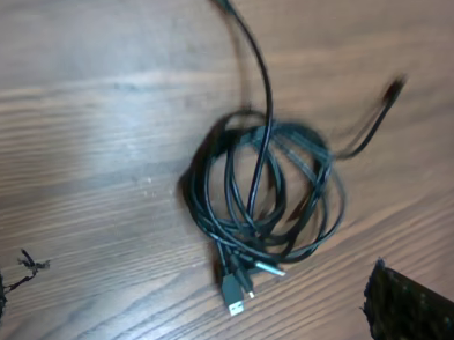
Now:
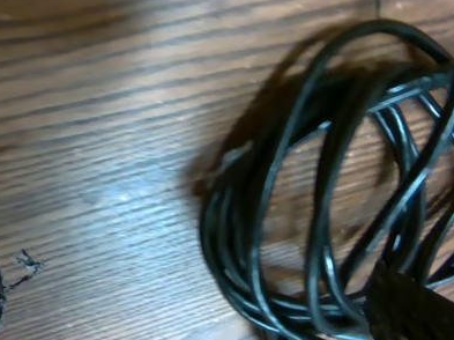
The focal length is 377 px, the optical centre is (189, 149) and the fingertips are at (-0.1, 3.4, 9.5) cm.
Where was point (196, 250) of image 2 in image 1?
[179, 215]
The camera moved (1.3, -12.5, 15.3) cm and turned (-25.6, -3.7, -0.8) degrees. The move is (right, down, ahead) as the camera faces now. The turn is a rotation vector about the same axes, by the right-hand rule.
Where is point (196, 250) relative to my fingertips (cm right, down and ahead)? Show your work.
In image 1: (179, 215)
Lens distortion: small
Corrected for the turn = (179, 215) rotated by (25.6, 3.7, 0.8) degrees = (204, 43)
Disparity in y = 43 - 250 = -207 px
Pixels from centre = 43 - 149 = -106 px
Depth = (focal length * move down - pixels from centre * move ahead) / disparity = (377 * (-12.5) - (-106) * 15.3) / (-207) = (-4712.5 - (-1621.8)) / (-207) = -3090.7 / (-207) = 14.9 cm
Right of the camera = (x - centre x) * depth / focal length = (196 - 189) * 14.9 / 377 = 0.3 cm
Down from the camera = (y - centre y) * depth / focal length = (250 - 149) * 14.9 / 377 = 4.0 cm
Offset = (right, down, depth) - fingertips = (0.3, 4.0, 14.9) - (-0.1, 3.4, 9.5) = (0.4, 0.6, 5.4) cm
If I closed now, would that point be between the fingertips? no
